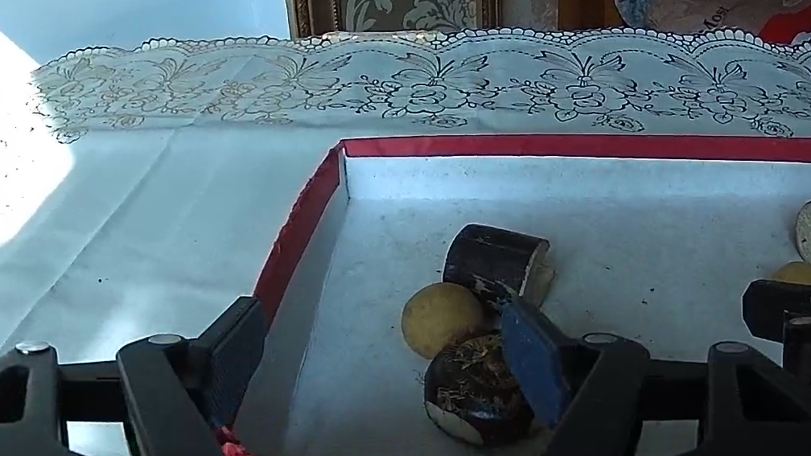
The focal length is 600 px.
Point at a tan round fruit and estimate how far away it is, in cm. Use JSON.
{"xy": [441, 313], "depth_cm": 20.6}
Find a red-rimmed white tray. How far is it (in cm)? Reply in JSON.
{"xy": [660, 230], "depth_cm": 27.2}
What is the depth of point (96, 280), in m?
0.265
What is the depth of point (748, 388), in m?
0.080
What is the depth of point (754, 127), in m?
0.371
